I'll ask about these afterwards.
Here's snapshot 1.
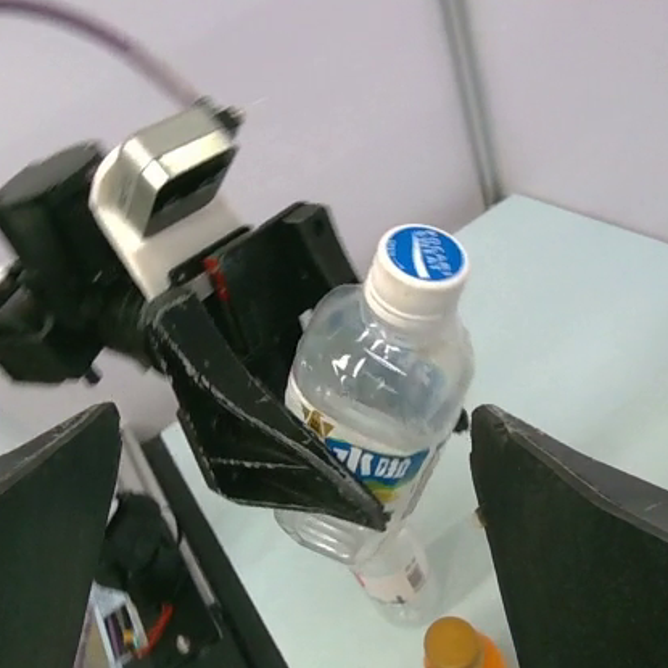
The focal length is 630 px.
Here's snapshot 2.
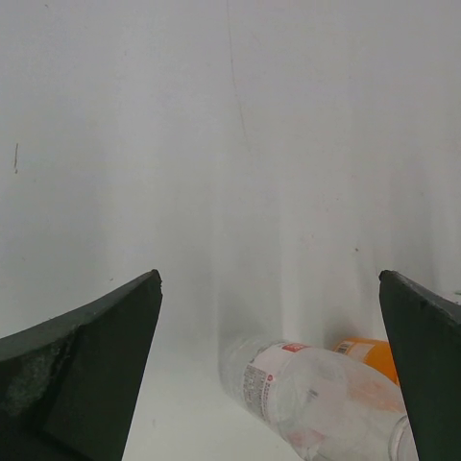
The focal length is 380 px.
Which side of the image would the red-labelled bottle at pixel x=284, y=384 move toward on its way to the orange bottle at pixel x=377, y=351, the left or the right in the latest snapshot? Right.
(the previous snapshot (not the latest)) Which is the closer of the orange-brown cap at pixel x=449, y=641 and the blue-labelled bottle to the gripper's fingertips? The blue-labelled bottle.
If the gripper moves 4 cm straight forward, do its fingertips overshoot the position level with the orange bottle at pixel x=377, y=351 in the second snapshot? Nope.
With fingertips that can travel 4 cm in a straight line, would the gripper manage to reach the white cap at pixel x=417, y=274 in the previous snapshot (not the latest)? Nope.
